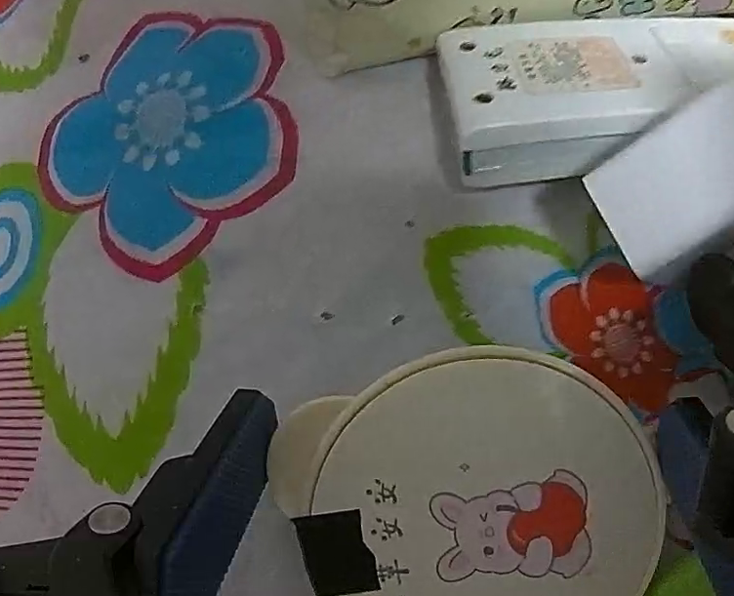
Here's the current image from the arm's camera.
Report the depth value at the round cream box at (484,522). Answer in mm.
Answer: 108 mm.
Report the depth value at the tablecloth at (162,240). Answer in mm.
Answer: 154 mm.
Report the depth value at point (20,35). Answer in mm.
Answer: 192 mm.
Report the depth value at point (83,254). Answer in mm.
Answer: 156 mm.
Report the depth value at point (334,544). Answer in mm.
Answer: 107 mm.
